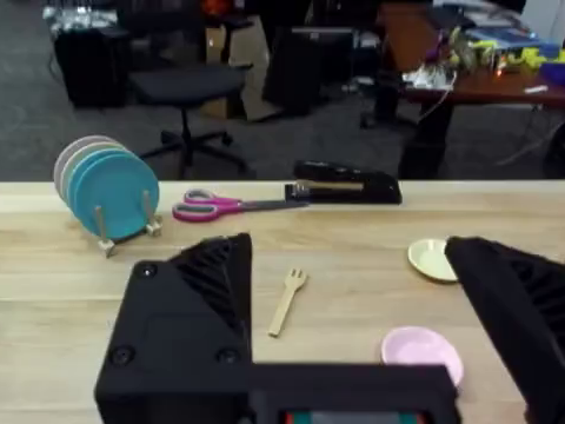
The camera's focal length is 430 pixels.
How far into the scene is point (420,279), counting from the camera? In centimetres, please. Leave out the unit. 55.5
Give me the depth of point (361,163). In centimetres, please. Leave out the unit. 264.1
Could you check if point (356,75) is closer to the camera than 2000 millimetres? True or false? False
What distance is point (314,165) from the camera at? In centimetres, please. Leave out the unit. 65.5
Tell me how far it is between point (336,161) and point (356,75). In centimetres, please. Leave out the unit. 147.0
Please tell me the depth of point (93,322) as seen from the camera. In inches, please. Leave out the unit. 18.5
